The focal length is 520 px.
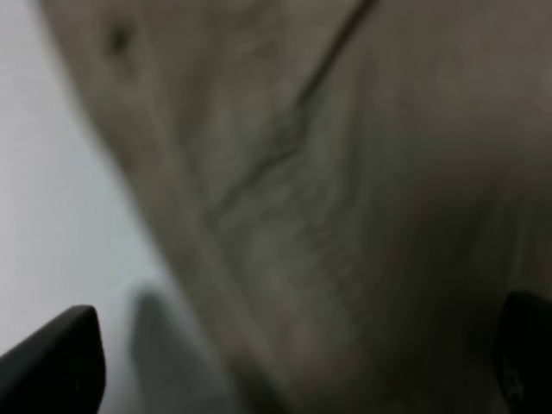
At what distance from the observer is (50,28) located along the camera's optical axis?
0.437ft

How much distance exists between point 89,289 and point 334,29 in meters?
0.09

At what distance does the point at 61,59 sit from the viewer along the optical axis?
0.13 metres

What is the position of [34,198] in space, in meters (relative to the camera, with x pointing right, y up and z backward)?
(-0.059, 0.001, -0.130)

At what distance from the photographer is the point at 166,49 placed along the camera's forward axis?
13.6 cm

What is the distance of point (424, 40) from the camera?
0.14 metres

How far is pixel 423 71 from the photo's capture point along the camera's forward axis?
14.0 cm

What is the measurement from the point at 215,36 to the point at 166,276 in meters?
0.06

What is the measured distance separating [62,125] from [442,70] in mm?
99

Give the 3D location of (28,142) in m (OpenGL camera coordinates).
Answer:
(-0.061, 0.015, -0.132)

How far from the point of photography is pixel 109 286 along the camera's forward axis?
127 mm

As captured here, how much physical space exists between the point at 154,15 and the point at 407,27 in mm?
66

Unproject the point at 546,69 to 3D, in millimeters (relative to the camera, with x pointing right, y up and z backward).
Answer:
(73, 37, -143)

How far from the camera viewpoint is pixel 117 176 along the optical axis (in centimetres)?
13.0

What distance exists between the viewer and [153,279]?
0.422 feet

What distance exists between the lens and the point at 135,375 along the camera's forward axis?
126 mm

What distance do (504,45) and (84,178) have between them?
4.56 inches

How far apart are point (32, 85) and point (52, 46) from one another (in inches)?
0.44
